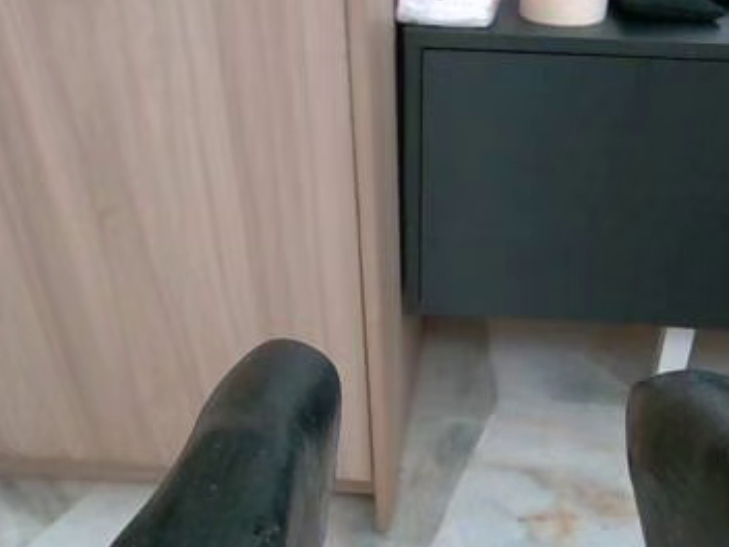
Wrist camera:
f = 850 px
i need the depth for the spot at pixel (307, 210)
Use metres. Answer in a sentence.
The distance from the camera to the spot at pixel (307, 210) is 0.783 metres.
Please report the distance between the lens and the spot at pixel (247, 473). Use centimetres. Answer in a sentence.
Looking through the camera, the spot at pixel (247, 473) is about 7.0 centimetres away.
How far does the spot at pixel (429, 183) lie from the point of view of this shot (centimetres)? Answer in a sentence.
The camera sees the spot at pixel (429, 183) at a depth of 94.1 centimetres.
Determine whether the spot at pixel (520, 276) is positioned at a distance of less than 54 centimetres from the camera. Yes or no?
No.
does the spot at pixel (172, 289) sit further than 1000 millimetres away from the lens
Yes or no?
No.
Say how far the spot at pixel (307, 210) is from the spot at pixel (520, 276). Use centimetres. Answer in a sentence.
The straight-line distance between the spot at pixel (307, 210) and the spot at pixel (520, 276) is 31.8 centimetres.
